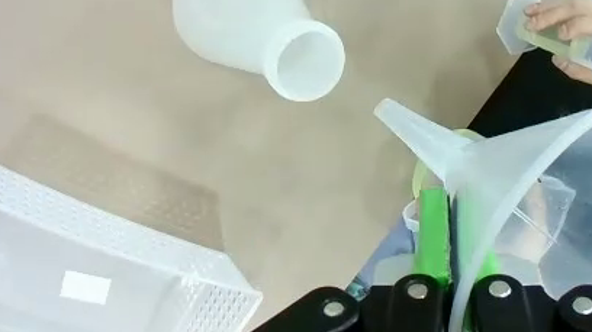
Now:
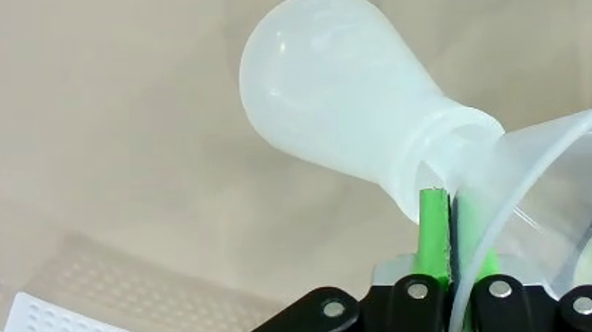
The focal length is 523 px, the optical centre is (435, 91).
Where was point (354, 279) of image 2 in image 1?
[248, 167]
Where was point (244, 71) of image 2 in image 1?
out of view
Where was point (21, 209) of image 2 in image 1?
[0, 93]
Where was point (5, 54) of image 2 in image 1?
out of view
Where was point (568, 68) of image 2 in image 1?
[433, 14]
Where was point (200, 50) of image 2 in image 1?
out of view
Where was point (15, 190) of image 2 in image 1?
out of view
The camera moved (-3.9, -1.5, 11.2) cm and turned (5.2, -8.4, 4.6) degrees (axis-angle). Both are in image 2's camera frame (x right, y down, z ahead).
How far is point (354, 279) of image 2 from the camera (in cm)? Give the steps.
Match in image 1: (248, 167)
Lens distortion: too large to triangulate
Depth ≈ 37.9 cm
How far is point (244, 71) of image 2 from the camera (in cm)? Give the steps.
Match in image 1: out of view, so can't triangulate
Depth ≈ 30.0 cm
